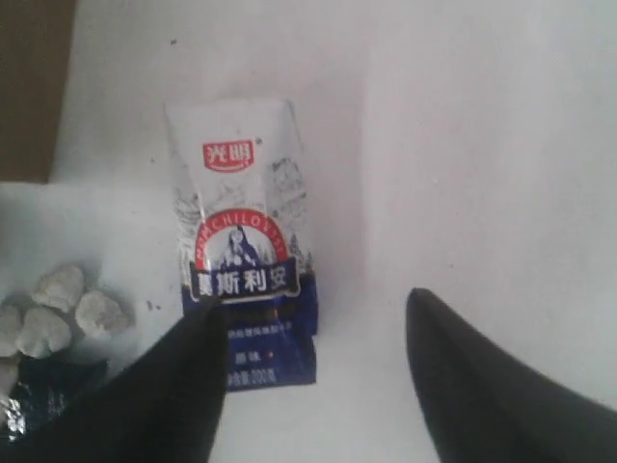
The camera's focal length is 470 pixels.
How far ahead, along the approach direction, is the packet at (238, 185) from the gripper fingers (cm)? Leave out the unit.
5.5

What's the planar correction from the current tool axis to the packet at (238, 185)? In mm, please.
22 left; 23 up

